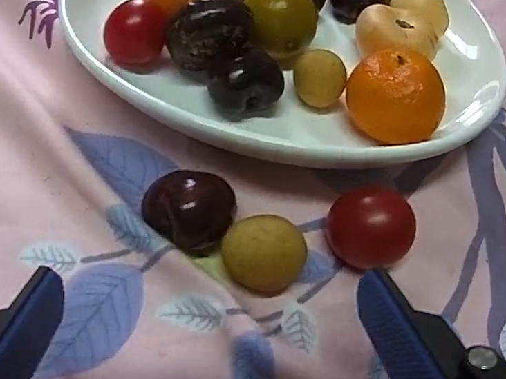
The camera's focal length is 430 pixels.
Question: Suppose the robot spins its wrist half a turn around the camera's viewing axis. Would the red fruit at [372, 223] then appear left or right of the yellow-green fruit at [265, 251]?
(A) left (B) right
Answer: (A)

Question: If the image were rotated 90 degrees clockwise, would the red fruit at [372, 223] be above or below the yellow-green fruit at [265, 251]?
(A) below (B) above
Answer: (A)

